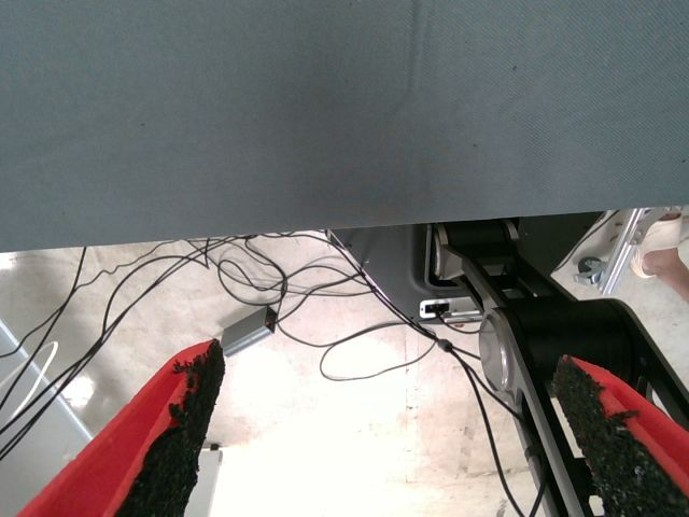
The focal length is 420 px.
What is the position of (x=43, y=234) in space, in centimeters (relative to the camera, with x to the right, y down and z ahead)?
(-16.6, -1.5, 22.3)

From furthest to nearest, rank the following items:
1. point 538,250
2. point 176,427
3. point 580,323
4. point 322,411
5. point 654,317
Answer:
point 322,411 → point 654,317 → point 538,250 → point 580,323 → point 176,427

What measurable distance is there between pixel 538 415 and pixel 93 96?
46.4 cm

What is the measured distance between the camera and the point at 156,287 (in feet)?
4.40

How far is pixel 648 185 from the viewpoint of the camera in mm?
224

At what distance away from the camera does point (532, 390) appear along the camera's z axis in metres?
0.45

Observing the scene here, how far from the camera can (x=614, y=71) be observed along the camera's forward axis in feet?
0.62

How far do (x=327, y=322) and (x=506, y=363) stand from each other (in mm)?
1005

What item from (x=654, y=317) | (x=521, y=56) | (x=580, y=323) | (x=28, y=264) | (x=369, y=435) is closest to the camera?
(x=521, y=56)

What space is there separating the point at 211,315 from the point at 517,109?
1.37 meters

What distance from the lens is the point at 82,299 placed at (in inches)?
52.44

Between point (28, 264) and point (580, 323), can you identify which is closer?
point (580, 323)

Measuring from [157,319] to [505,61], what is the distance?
1464 mm

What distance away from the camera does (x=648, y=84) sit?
0.632 ft

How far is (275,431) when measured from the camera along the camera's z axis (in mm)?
1853

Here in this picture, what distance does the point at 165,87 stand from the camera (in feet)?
0.60

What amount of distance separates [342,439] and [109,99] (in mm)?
1945

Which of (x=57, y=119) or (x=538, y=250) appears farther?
(x=538, y=250)

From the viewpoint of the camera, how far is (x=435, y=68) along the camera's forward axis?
184 millimetres

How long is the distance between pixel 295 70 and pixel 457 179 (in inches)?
3.75

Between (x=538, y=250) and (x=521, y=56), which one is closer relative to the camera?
(x=521, y=56)

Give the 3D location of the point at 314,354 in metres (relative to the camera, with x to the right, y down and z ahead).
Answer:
(-0.138, 0.344, 1.564)

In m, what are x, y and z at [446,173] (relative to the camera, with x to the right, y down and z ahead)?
(0.048, -0.045, 0.214)
